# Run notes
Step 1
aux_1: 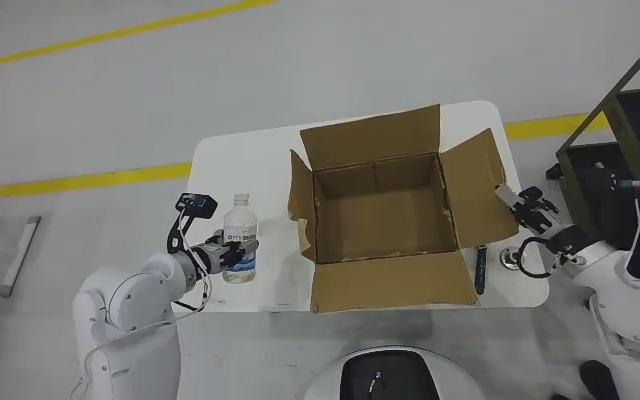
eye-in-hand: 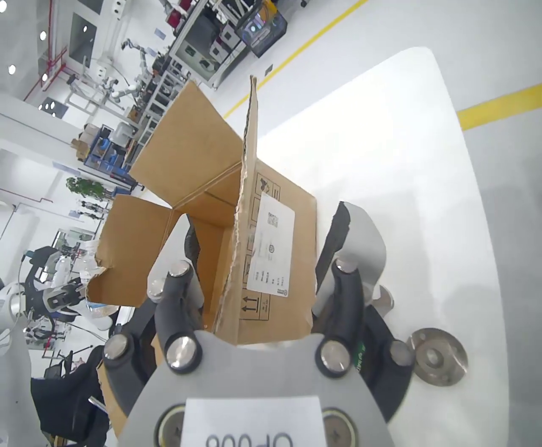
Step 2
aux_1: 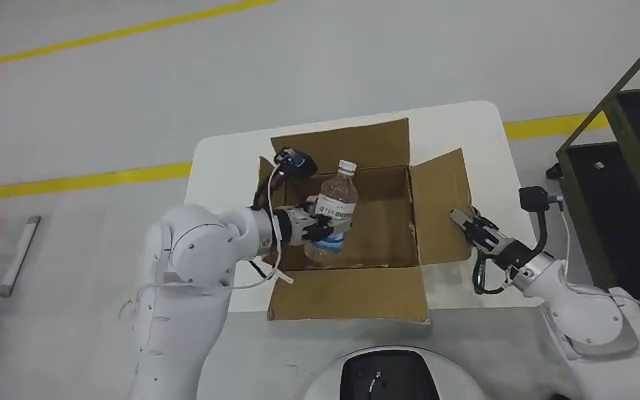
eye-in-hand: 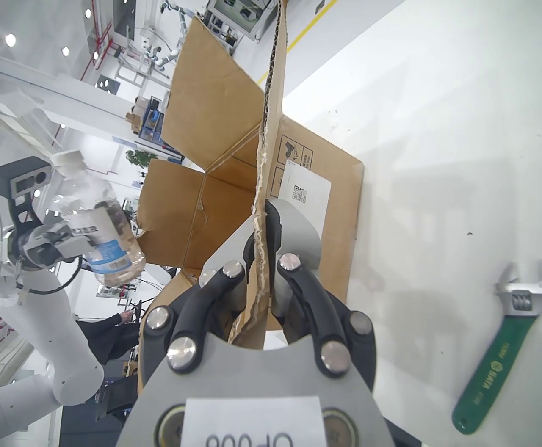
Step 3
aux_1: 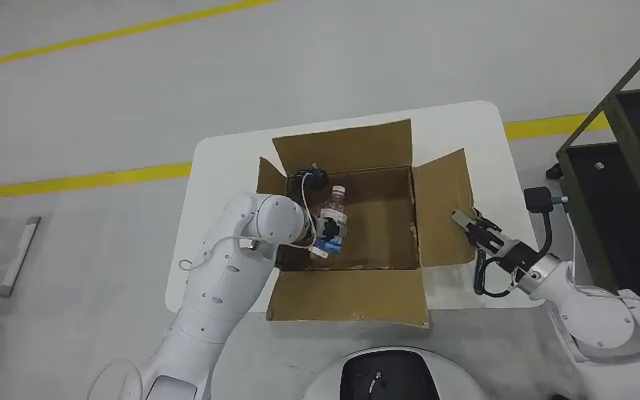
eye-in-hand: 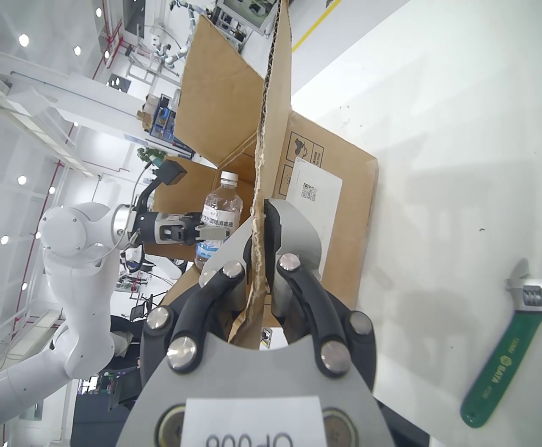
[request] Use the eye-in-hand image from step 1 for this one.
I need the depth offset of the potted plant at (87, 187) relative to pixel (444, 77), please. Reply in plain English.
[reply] Something like 4.13 meters.
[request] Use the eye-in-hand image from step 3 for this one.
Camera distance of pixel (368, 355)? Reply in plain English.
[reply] Somewhere near 0.06 meters.
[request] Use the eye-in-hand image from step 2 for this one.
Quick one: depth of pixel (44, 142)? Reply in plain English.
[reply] That's 4.39 meters.
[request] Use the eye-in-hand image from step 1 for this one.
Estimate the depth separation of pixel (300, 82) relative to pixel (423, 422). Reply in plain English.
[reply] I'd say 1.52 meters.
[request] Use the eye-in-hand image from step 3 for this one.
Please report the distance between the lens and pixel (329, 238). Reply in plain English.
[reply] Pixel (329, 238) sits about 0.23 meters away.
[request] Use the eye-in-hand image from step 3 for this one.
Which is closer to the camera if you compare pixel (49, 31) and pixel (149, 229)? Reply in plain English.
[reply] Pixel (149, 229).
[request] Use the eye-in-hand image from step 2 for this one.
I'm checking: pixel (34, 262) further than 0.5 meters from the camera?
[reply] no
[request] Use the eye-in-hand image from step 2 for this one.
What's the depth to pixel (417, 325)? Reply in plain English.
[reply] The depth is 0.20 meters.
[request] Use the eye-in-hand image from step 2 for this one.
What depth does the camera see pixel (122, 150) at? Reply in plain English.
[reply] 5.66 meters.
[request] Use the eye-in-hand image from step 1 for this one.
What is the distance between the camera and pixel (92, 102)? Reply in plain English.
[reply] Roughly 4.75 meters.
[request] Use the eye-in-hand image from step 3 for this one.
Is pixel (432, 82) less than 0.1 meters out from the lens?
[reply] no
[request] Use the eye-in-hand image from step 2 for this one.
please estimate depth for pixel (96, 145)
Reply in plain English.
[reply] 5.53 meters.
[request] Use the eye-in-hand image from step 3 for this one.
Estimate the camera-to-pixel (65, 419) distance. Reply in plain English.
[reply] 3.74 meters.
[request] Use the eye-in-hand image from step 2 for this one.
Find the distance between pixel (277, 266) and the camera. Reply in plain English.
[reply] It's 0.09 meters away.
